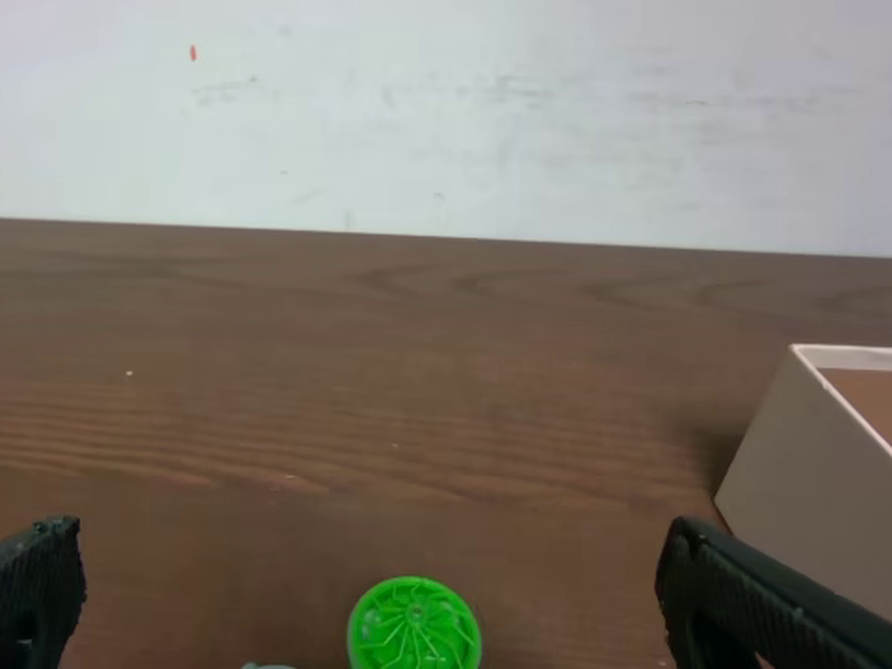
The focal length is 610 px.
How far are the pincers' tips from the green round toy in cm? roughly 15.6 cm
